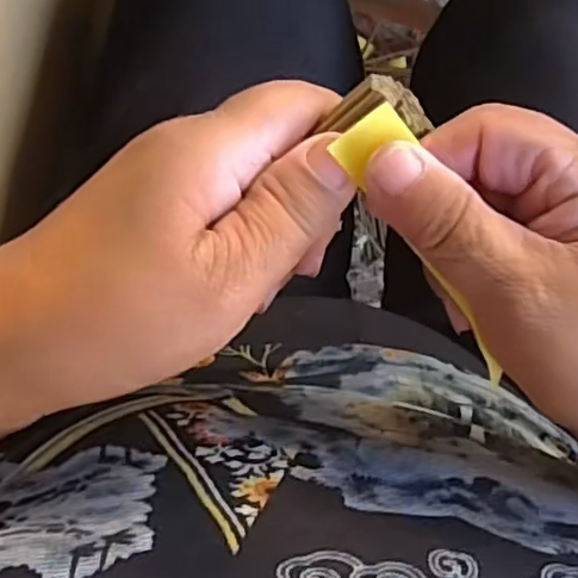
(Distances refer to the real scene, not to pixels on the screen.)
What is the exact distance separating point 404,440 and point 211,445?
0.06m

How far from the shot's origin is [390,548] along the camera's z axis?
0.18 meters

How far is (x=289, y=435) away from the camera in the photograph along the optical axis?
0.22m

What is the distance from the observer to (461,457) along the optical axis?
0.726 feet

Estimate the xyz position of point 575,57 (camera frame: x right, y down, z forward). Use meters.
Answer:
(0.156, -0.127, 0.350)

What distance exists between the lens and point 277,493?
7.73 inches

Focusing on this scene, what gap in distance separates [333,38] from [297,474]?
0.959 ft

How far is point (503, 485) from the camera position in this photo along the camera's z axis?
21.1 cm

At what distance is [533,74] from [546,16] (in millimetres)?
33

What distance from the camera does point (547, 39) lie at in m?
0.36

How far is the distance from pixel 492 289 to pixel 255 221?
0.06 metres

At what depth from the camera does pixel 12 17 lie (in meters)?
0.42

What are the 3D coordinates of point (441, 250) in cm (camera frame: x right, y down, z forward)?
(4.0, -1.0, 17.5)

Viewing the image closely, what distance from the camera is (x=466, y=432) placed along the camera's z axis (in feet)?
0.79

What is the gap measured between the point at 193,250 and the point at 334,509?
8.1 cm

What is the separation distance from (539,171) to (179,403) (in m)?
0.13

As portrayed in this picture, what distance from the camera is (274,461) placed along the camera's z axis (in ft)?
0.68

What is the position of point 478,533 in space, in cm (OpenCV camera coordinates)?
(5.3, 6.8, 19.2)
